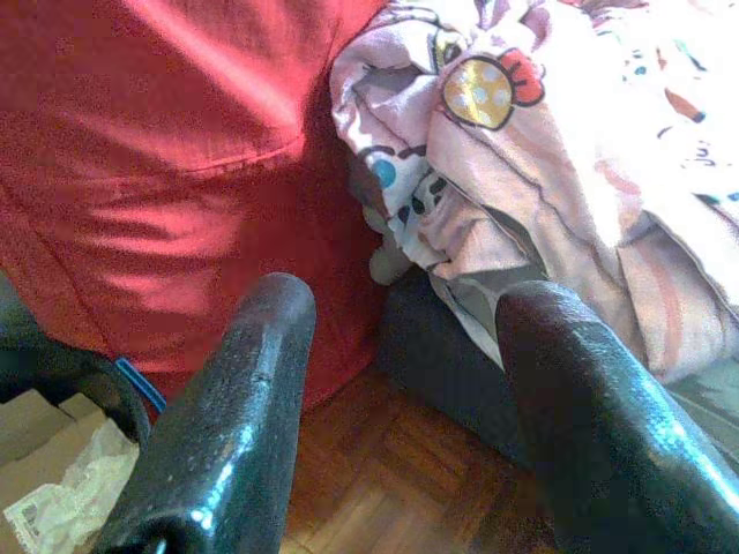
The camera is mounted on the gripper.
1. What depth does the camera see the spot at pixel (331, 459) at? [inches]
27.2
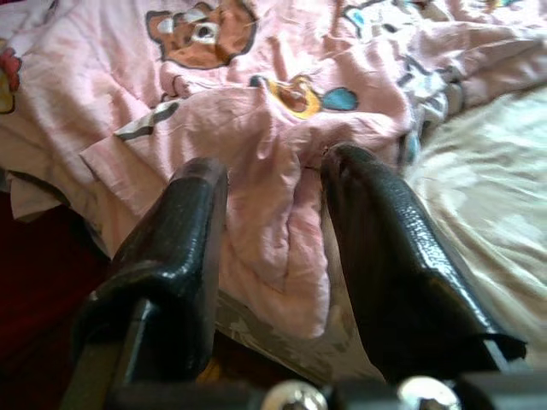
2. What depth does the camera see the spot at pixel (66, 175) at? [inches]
16.4
